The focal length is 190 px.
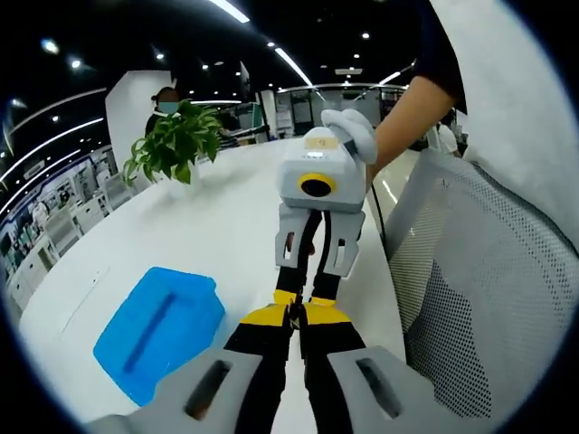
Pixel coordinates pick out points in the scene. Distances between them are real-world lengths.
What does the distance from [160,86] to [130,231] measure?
11.575 feet

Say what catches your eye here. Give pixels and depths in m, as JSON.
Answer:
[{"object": "potted plant", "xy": [171, 145], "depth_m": 0.437}]

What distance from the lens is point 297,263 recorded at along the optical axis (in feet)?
0.555

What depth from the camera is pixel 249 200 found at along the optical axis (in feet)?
1.650

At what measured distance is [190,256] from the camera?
31.2cm

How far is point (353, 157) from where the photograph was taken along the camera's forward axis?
13.9 cm

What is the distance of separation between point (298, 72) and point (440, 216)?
5.433 m

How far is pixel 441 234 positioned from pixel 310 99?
570.0cm

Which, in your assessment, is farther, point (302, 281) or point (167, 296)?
point (167, 296)

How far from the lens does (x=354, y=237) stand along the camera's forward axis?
6.51 inches

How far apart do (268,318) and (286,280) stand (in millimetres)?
76

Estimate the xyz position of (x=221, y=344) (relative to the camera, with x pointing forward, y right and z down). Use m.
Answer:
(0.164, -0.079, 0.139)

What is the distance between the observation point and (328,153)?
0.127 metres

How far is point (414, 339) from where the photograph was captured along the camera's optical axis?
0.159 meters

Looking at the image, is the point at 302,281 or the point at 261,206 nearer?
the point at 302,281

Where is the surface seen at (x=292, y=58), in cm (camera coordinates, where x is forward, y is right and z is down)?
(338.1, -1.8, -381.6)

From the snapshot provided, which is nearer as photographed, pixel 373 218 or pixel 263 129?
pixel 373 218

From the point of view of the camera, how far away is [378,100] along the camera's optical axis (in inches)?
177.21
